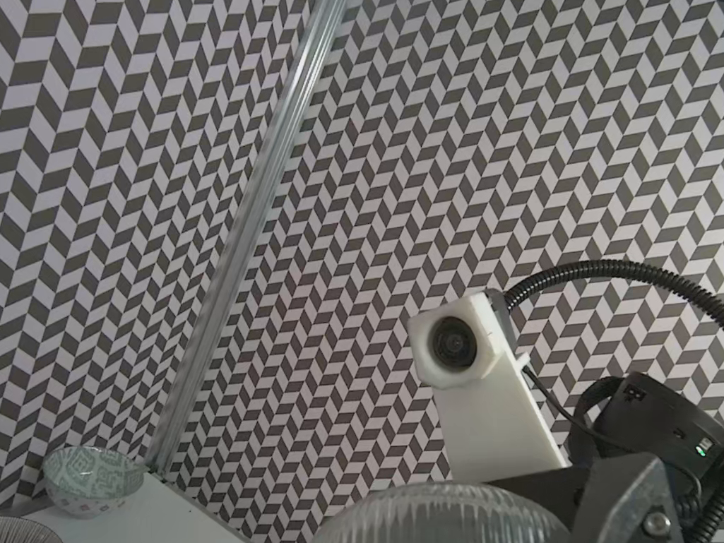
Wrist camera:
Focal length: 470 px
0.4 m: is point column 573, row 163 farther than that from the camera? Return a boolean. true
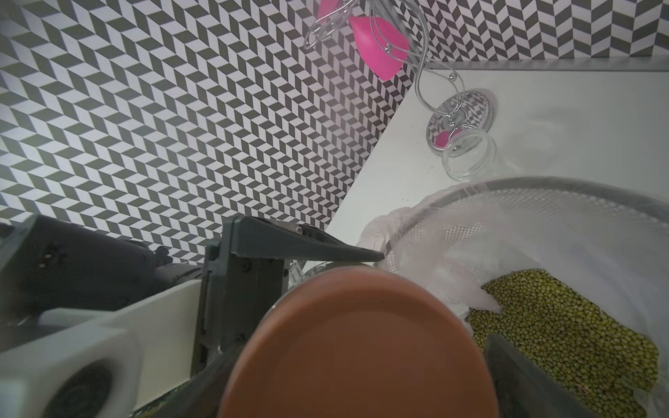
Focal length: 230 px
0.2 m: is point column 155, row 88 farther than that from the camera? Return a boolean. true
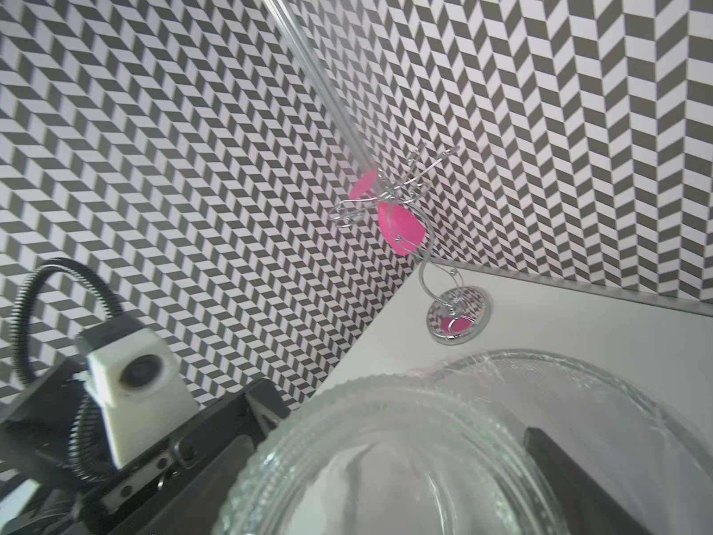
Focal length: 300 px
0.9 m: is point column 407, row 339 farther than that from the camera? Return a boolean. false
